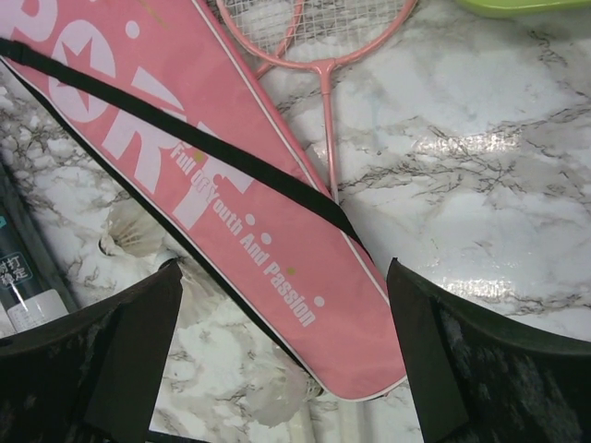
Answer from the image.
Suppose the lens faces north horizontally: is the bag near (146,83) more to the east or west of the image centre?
West

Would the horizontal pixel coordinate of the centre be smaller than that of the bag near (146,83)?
No

